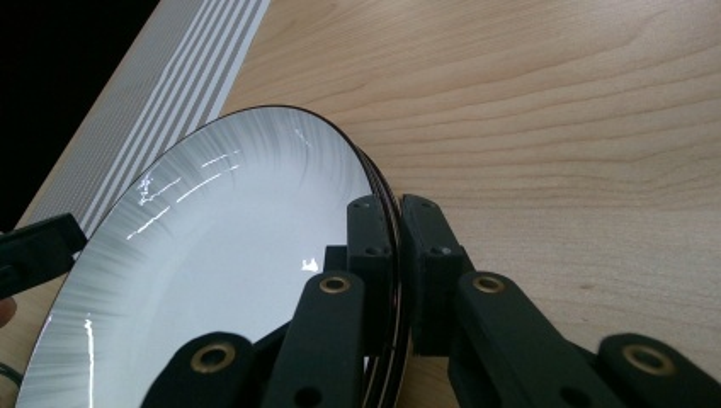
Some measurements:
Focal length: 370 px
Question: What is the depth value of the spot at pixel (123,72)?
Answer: 20.1 inches

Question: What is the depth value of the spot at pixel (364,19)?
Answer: 9.8 inches

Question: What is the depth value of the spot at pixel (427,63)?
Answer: 7.8 inches

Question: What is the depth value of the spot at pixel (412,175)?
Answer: 6.6 inches

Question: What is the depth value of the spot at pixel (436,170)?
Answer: 6.4 inches

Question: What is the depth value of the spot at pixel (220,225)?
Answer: 7.6 inches

